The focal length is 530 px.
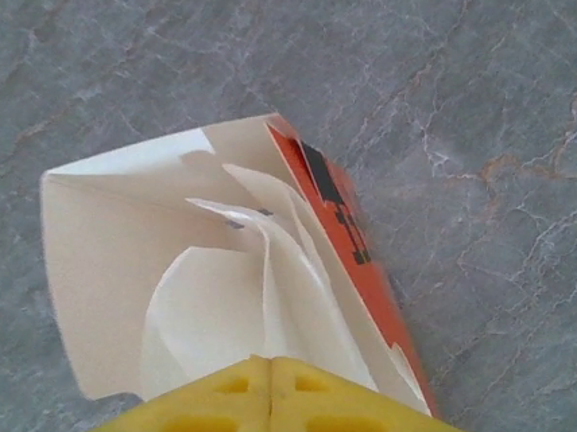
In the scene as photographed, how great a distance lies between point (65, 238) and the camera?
11.5cm

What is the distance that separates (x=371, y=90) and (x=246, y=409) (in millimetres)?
185

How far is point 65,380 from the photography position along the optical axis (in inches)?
9.20

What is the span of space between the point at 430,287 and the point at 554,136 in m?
0.082

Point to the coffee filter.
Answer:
(215, 299)

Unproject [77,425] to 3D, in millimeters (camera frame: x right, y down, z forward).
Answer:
(-92, 91, 231)

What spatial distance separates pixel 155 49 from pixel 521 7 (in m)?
0.169

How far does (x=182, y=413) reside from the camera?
72 mm

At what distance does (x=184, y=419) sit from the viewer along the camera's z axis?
7.1 centimetres

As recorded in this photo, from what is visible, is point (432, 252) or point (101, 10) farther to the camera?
point (101, 10)

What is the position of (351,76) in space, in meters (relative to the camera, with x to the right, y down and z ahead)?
(0.028, -0.063, 0.236)

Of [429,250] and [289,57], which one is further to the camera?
[289,57]

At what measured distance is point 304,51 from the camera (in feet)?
0.789

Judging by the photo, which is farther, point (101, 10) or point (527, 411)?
point (101, 10)

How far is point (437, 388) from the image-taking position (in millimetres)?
213

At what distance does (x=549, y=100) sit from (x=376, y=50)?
76 millimetres

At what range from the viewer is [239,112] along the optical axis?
0.790ft

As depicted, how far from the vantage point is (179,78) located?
0.247 metres
